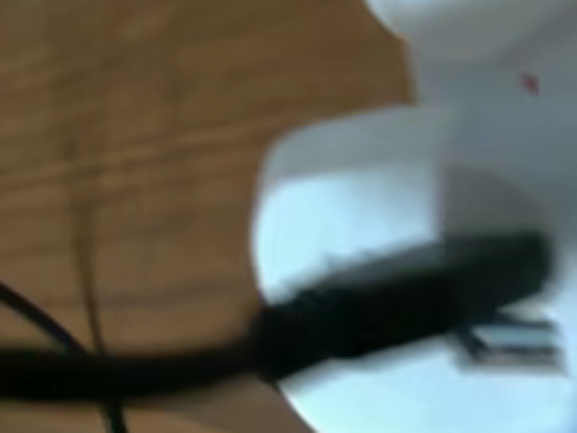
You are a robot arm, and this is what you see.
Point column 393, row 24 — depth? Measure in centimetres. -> Roughly 14.9 centimetres.
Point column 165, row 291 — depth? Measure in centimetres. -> Roughly 24.7 centimetres.
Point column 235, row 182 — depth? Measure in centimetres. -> Roughly 22.3 centimetres.
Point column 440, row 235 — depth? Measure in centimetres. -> Roughly 11.3 centimetres.
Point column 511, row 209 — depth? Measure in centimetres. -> Roughly 10.6 centimetres.
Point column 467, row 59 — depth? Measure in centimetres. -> Roughly 14.3 centimetres.
